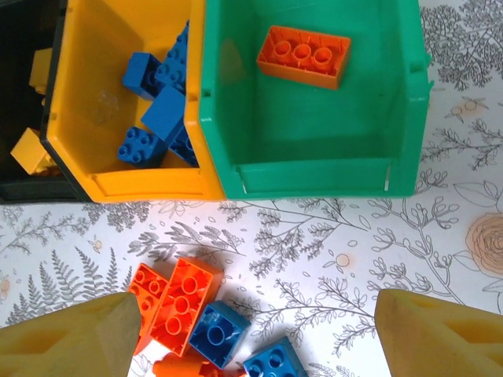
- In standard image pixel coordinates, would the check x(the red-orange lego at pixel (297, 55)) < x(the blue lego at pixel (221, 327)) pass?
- no
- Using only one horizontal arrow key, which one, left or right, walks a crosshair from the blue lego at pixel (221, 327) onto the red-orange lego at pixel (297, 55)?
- right
